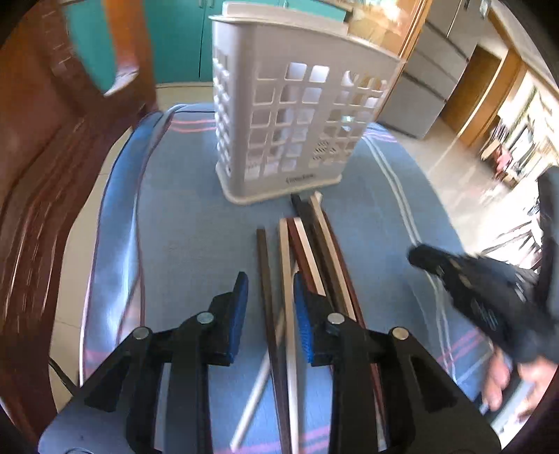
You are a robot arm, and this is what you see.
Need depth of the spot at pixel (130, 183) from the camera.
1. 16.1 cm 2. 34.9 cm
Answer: 1.
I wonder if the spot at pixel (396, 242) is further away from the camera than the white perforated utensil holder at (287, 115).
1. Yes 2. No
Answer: 1.
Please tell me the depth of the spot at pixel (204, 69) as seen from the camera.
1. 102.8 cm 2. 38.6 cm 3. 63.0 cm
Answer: 1.
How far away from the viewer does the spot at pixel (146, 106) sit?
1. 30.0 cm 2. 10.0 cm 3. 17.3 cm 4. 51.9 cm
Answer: 3.
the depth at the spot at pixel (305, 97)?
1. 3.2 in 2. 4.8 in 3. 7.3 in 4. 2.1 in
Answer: 2.
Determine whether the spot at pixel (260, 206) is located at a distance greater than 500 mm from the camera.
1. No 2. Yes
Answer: 1.
